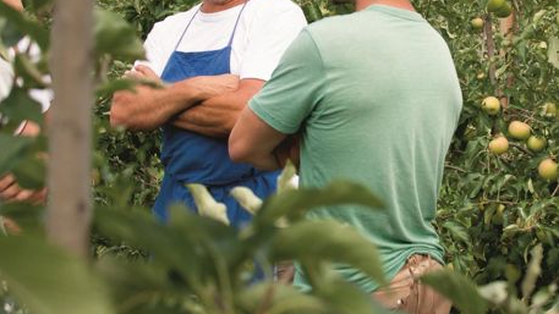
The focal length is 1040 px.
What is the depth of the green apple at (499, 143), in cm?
415.6
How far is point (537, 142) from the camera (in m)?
4.176
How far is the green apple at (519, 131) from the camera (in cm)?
417.6
